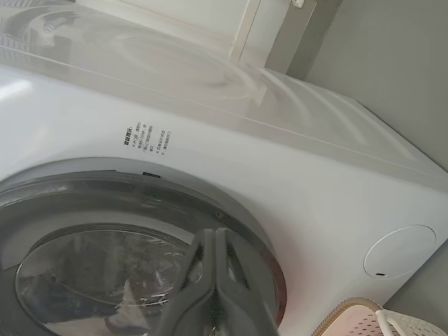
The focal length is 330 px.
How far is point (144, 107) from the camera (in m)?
0.320
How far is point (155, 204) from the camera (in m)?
0.326
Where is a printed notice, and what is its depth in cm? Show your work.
Position in the image: (147, 138)
Edge pixels: (125, 131), (168, 144)
Size in pixels = √((168 - 125)² + (144 - 131)²) = 45 px
Physical size ≈ 4.5 cm
Distance from the camera = focal length × physical size / size in pixels = 330 × 4.5 / 45 = 33.0 cm
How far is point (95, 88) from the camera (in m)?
0.311
